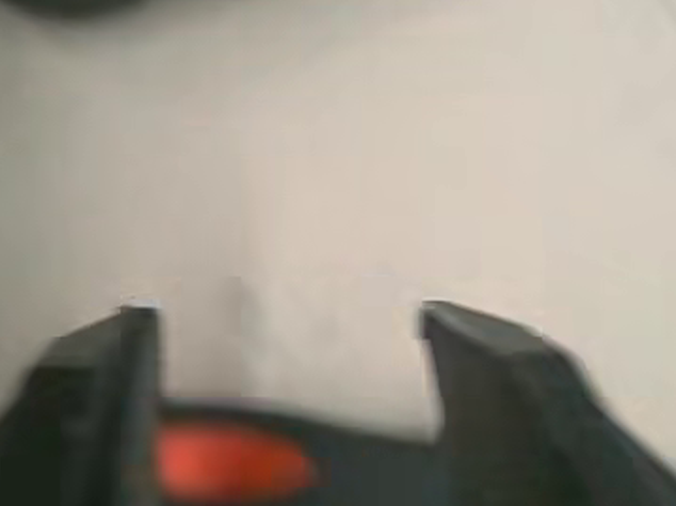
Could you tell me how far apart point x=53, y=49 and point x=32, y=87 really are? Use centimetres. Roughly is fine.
1cm

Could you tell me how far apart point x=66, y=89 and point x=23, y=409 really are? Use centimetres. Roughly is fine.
11cm

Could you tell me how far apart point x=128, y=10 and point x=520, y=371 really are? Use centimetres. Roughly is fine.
14cm

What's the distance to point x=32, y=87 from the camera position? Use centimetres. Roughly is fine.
16cm

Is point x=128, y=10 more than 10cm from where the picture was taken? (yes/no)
yes

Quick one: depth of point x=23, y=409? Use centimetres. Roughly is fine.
7cm

